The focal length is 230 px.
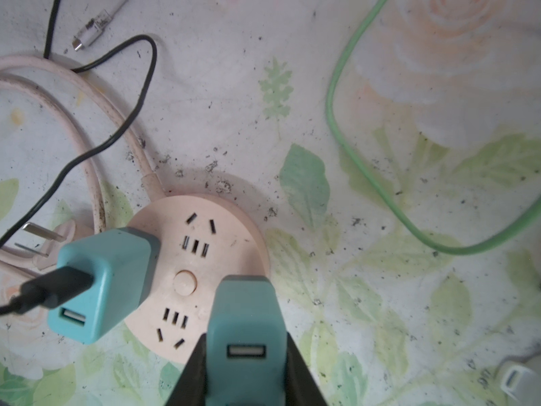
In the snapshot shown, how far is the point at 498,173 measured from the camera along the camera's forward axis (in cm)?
15.3

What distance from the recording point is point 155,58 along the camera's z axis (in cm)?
15.1

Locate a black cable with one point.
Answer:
[123, 129]

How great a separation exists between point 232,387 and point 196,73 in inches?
6.52

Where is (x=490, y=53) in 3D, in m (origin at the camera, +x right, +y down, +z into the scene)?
(0.124, -0.079, 0.150)

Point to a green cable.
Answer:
[344,145]

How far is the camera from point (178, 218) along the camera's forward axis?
5.12 inches

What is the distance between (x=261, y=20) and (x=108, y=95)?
117 millimetres

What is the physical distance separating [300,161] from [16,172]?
0.725ft

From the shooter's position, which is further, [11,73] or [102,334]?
[11,73]

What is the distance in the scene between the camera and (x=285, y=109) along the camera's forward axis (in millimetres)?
154

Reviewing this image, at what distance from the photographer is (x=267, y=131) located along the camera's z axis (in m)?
0.155

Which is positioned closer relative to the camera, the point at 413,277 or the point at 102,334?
the point at 102,334

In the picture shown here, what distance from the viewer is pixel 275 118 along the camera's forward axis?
0.154m

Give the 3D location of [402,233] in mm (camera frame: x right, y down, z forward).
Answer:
(84, 19, 156)

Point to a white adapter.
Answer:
(538, 380)

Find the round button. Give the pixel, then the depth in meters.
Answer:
(185, 283), 0.131 meters

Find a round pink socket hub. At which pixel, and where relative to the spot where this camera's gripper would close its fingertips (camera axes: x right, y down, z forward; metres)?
(204, 225), offset (-0.028, -0.042, 0.039)

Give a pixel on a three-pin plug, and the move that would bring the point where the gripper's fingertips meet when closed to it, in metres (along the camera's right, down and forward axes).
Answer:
[65,233], offset (-0.129, -0.035, 0.050)

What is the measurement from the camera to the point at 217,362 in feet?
0.219

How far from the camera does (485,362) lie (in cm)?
15.9

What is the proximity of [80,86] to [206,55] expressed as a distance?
85 mm

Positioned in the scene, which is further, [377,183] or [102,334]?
[377,183]
